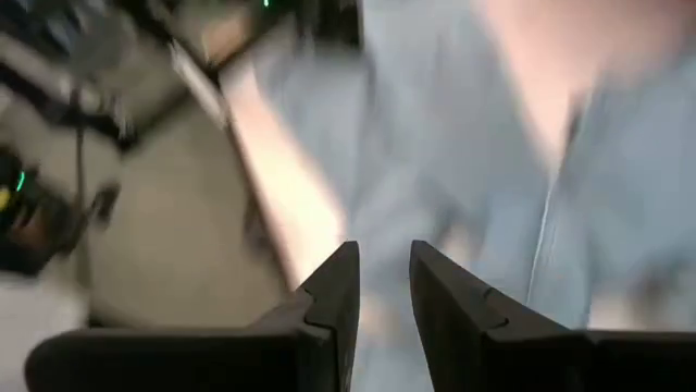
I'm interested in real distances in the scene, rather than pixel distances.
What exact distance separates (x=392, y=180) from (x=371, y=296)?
0.161 meters

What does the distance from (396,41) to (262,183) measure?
0.326m

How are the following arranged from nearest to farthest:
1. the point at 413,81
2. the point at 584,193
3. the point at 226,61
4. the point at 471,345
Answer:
1. the point at 471,345
2. the point at 584,193
3. the point at 413,81
4. the point at 226,61

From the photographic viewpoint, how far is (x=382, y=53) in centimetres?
58.6

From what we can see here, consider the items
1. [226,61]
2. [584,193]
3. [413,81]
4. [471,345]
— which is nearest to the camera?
[471,345]

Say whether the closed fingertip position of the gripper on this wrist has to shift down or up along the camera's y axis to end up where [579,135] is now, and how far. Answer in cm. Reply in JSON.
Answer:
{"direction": "up", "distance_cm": 9.3}

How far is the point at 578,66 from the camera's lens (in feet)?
1.513

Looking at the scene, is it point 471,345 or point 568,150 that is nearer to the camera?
point 471,345

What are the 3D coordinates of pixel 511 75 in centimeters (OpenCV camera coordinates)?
(22.8, -17.2, 49.3)

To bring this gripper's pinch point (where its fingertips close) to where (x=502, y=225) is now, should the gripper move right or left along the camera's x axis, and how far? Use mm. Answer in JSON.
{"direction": "right", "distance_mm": 169}

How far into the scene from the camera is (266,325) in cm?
5.8

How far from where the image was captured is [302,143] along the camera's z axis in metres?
0.587

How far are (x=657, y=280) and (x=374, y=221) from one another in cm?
30.6

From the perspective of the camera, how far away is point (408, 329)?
1.355 ft

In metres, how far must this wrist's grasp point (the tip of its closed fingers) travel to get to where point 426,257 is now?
0.016

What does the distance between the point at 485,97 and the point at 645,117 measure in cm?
18.1

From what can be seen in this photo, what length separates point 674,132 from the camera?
14.77 inches

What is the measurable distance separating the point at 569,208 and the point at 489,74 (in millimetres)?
223

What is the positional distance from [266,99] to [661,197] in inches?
23.53

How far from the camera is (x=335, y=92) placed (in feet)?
1.956

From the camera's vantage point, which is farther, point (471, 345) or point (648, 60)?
point (648, 60)

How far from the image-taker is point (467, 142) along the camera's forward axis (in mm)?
474

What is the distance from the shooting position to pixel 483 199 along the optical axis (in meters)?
0.435

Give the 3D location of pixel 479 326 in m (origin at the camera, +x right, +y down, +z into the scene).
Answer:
(0.024, 0.024, 0.066)

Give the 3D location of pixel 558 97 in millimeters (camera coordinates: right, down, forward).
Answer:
(271, -130, 455)

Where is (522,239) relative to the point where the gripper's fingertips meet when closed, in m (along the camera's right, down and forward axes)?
(0.185, 0.029, 0.287)

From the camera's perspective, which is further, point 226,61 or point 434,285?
point 226,61
